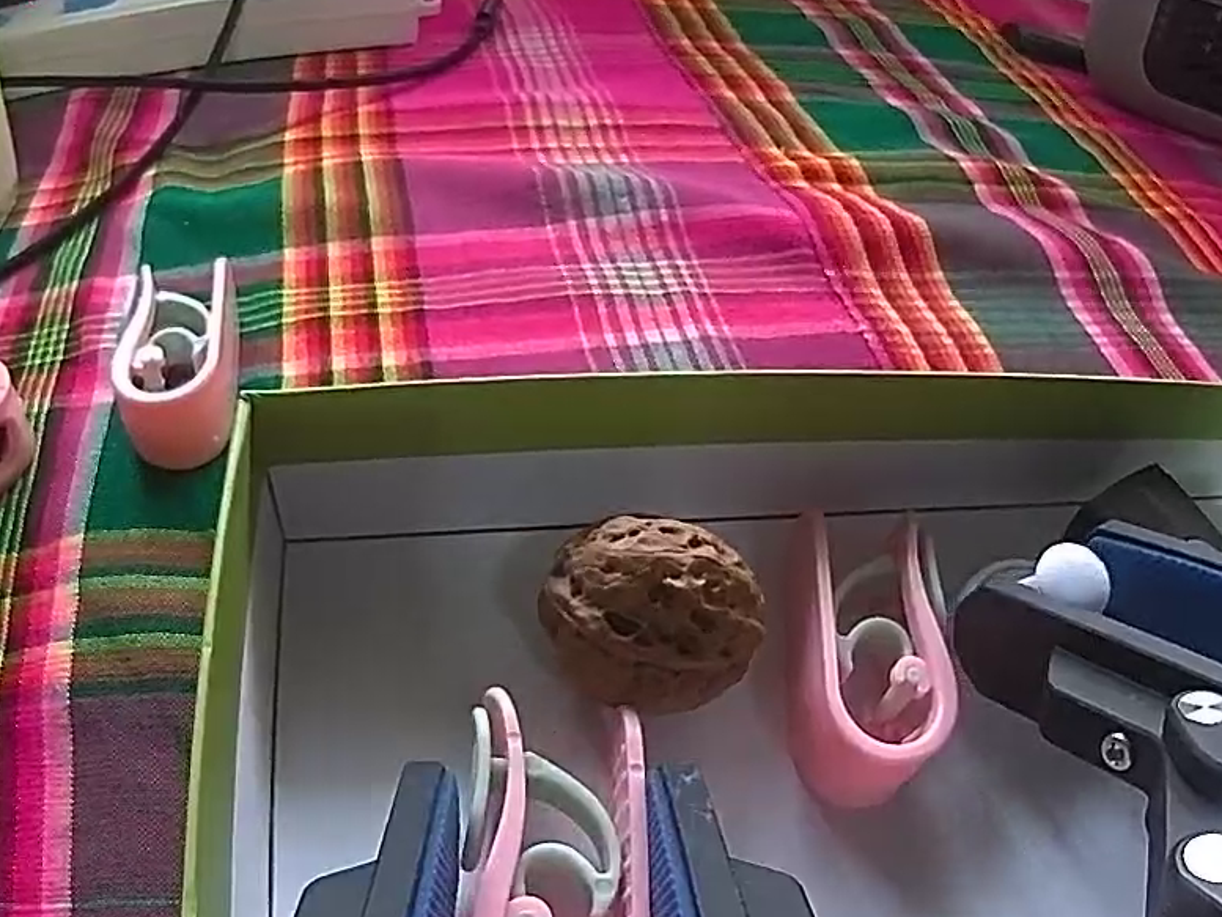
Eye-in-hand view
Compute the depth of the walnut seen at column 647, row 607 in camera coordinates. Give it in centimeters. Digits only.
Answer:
12.9
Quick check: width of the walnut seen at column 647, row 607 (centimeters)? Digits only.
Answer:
3.2
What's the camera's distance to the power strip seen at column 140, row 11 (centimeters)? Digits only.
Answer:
25.6
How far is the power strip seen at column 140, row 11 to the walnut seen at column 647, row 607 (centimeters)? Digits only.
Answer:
26.1
